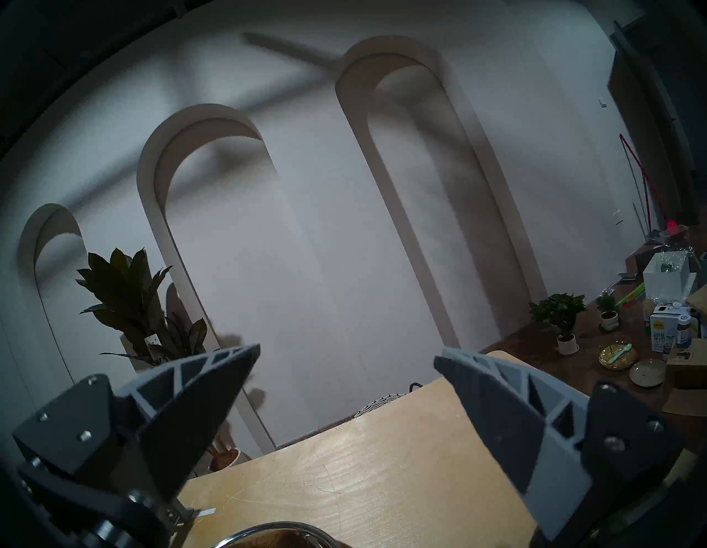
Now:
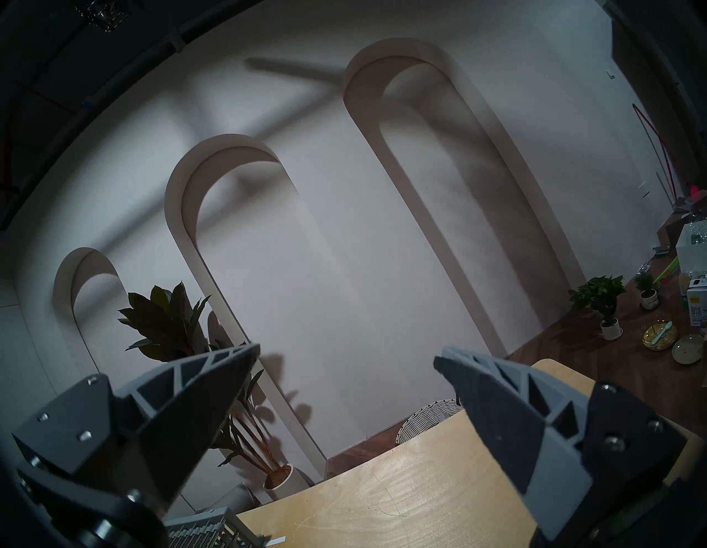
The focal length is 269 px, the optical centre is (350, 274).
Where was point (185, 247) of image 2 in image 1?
[152, 214]
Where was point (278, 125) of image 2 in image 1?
[266, 102]
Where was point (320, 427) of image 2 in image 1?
[272, 414]
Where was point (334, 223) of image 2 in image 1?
[309, 208]
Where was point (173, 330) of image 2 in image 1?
[129, 297]
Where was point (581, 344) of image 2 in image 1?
[536, 355]
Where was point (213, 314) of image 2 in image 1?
[173, 286]
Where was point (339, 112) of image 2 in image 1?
[329, 100]
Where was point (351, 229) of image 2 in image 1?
[326, 216]
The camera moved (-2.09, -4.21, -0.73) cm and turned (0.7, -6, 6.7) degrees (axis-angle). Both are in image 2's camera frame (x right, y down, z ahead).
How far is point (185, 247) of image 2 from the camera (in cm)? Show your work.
Match in image 1: (152, 214)
Lens distortion: too large to triangulate
Depth ~ 163.0 cm
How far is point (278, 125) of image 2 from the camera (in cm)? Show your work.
Match in image 1: (266, 102)
Lens distortion: too large to triangulate
Depth ~ 153.5 cm
